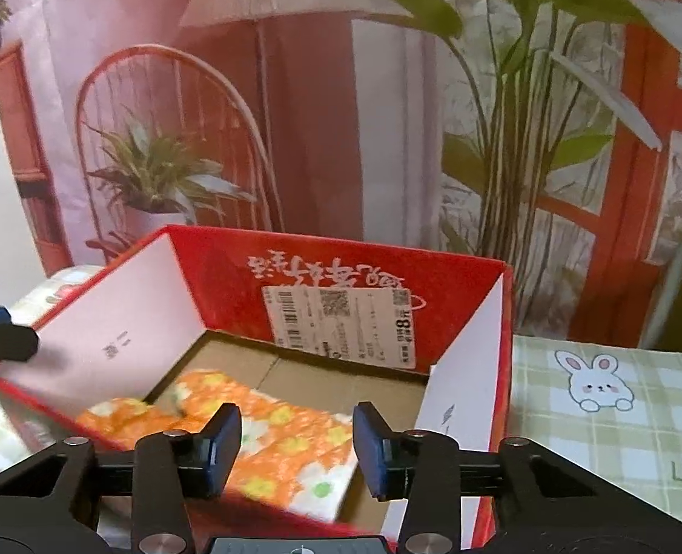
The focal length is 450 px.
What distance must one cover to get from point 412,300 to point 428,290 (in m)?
0.015

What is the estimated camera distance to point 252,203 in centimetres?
57.7

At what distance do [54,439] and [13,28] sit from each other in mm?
837

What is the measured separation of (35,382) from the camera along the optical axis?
10.11 inches

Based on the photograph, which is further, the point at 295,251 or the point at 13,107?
the point at 13,107

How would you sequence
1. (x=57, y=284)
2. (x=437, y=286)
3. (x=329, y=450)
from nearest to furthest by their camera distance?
(x=329, y=450) < (x=437, y=286) < (x=57, y=284)

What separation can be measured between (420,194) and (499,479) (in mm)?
456

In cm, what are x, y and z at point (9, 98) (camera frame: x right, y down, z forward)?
(-66.4, -38.5, 69.1)

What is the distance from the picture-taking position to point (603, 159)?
39.9 centimetres

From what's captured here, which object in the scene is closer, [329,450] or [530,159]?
[329,450]

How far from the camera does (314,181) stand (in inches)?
21.23

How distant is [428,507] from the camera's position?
65 millimetres

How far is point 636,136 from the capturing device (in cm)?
36.7

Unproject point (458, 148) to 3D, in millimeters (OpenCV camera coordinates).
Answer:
(130, -141, 468)

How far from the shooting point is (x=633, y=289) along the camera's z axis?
17.17 inches

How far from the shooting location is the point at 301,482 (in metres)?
0.263

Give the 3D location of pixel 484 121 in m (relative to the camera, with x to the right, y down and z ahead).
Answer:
(0.153, -0.164, 0.440)

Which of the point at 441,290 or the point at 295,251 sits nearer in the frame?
the point at 441,290

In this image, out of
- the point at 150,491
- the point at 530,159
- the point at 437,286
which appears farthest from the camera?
the point at 530,159

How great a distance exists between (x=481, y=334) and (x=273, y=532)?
190mm

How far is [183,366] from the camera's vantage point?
0.404 meters

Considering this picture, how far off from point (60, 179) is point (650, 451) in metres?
0.976

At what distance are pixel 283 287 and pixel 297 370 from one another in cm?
7.8
